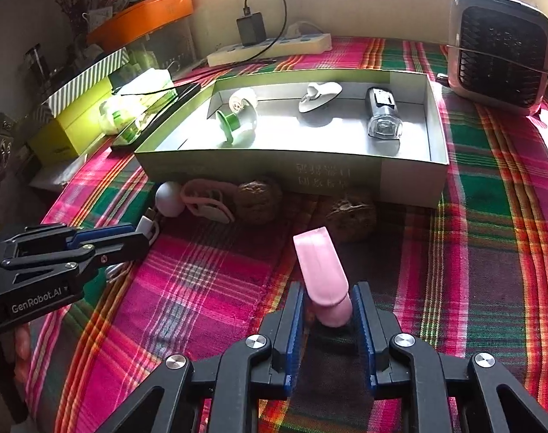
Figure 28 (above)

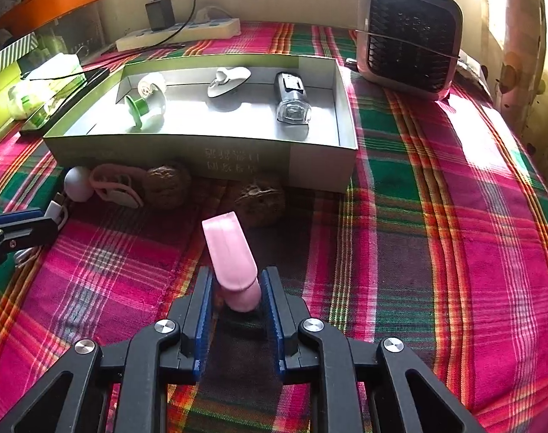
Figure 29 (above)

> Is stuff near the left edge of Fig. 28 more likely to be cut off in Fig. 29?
Yes.
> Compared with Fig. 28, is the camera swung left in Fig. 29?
No.
